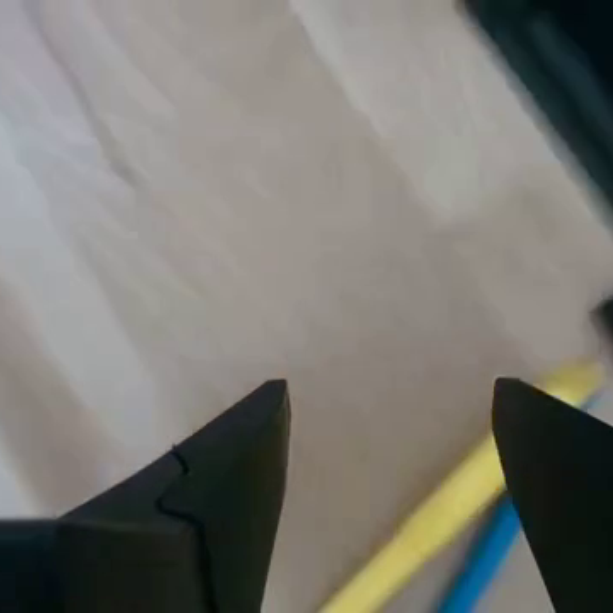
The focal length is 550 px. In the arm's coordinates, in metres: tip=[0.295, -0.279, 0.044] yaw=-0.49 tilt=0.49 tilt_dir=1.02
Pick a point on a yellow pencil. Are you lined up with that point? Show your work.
Yellow pencil: pixel (472, 486)
Where the gripper would land: (376, 400)
Error right in the picture ≈ 0.026 m
Error up in the picture ≈ -0.023 m
Picture right, in the arm's axes = (cos(yaw), sin(yaw)) = (cos(-0.49), sin(-0.49)) = (0.882, -0.471)
Picture up, in the arm's axes = (-sin(yaw), cos(yaw)) = (0.471, 0.882)
Move = error right × picture right + error up × picture up = 0.026 × (0.882, -0.471) + (-0.023) × (0.471, 0.882) = (0.012, -0.033) m
Target = tip + move = (0.295, -0.279) + (0.012, -0.033) = (0.307, -0.312) m
Distance to move = √(0.012² + (-0.033)²) = 0.035 m
Lined up (within 0.02 m)? 0.035 ≥ 0.02, so no
